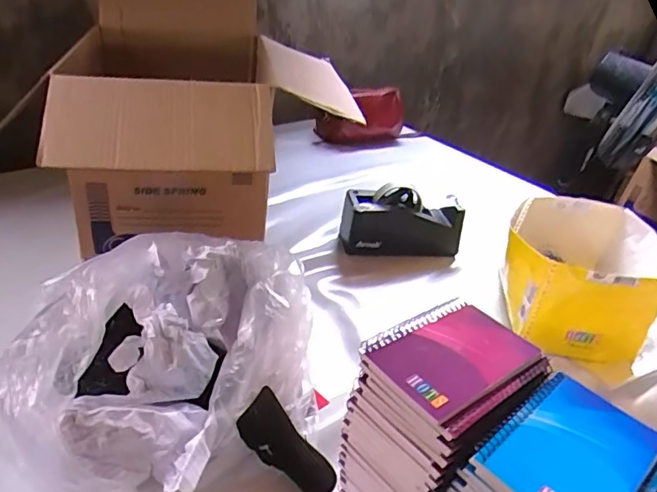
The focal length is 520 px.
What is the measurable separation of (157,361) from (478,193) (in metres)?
0.937

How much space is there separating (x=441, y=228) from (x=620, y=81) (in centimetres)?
95.8

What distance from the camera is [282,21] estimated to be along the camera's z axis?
1.286 metres

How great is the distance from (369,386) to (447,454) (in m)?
0.075

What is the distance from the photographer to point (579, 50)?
208.9 cm

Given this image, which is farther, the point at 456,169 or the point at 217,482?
the point at 456,169

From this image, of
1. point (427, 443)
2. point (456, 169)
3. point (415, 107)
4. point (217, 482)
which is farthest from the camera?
point (415, 107)

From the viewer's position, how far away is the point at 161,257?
59.4 cm

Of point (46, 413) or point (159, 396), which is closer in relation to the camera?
point (46, 413)

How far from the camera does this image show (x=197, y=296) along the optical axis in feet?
1.865

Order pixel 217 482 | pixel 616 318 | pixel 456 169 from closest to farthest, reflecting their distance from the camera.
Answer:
pixel 217 482 < pixel 616 318 < pixel 456 169

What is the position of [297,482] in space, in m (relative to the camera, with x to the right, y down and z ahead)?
(-0.031, 0.237, 0.520)

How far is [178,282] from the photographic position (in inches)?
23.11

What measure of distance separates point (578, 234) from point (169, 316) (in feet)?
2.165

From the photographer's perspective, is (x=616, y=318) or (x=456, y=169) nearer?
(x=616, y=318)

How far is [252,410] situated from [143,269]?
19.2 centimetres

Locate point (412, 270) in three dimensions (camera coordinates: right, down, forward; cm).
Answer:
(13.7, 4.0, 87.2)

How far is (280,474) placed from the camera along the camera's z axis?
20.27 inches

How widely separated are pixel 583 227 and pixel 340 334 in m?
0.432

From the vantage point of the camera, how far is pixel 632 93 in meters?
1.490

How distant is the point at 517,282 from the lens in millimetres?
767

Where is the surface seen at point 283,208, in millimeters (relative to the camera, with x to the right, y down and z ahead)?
(-85, -69, 960)

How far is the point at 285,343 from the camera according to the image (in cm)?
56.6
